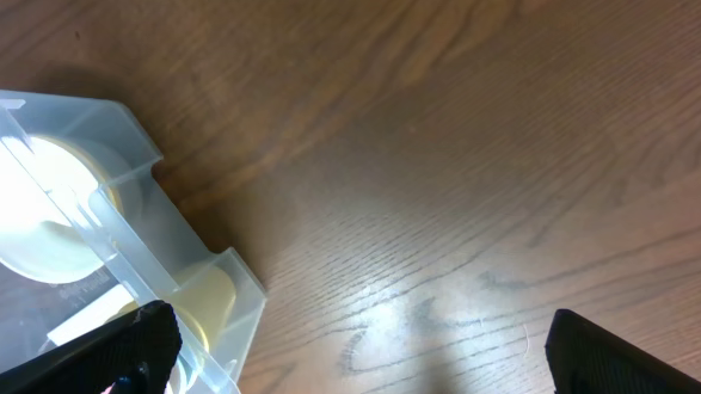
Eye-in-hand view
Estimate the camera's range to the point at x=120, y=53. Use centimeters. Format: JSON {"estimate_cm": 33.0}
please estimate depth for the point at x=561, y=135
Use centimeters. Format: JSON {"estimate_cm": 31.1}
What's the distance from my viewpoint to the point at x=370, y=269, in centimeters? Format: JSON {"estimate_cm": 36.2}
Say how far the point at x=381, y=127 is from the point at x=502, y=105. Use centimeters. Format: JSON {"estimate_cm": 9.9}
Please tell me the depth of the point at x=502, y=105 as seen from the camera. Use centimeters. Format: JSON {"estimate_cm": 30.9}
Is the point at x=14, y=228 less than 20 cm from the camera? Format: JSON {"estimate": false}
